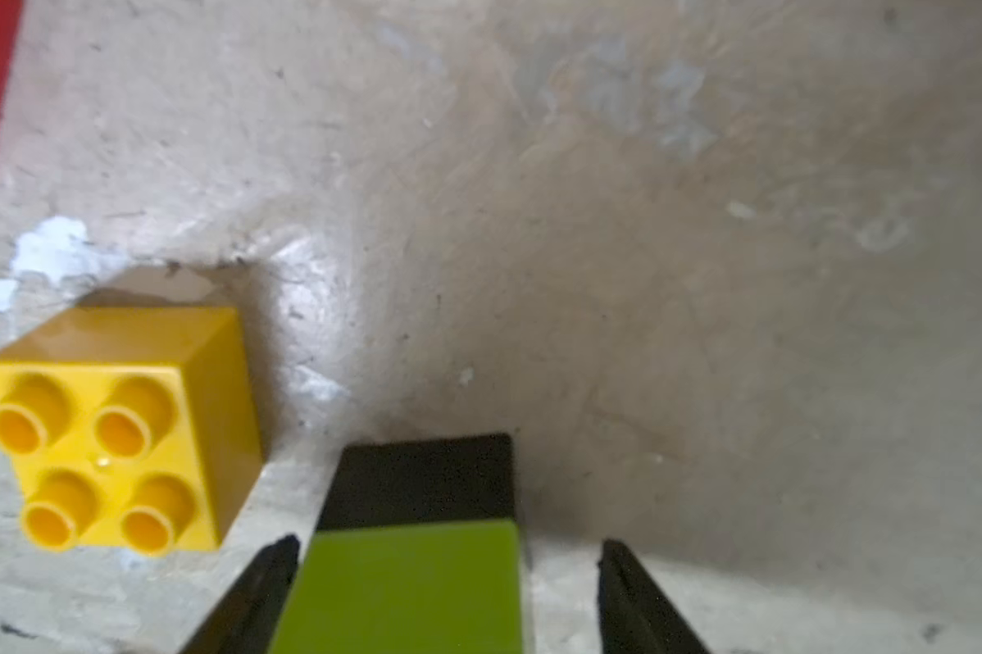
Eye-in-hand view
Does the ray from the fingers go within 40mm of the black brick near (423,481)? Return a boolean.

true

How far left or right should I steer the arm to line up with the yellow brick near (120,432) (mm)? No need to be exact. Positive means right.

-47

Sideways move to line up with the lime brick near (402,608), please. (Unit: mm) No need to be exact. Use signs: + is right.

-5

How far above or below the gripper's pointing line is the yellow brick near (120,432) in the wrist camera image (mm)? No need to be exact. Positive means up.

+31

